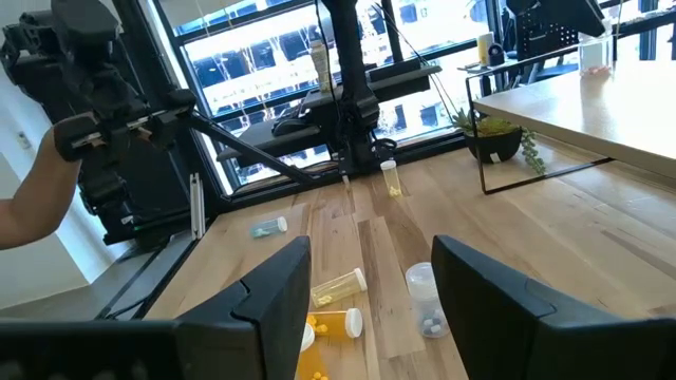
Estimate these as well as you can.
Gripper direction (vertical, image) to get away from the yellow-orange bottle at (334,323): up.
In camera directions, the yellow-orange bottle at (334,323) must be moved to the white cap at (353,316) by 0.019 meters to the right, 0.010 meters up and 0.008 meters back.
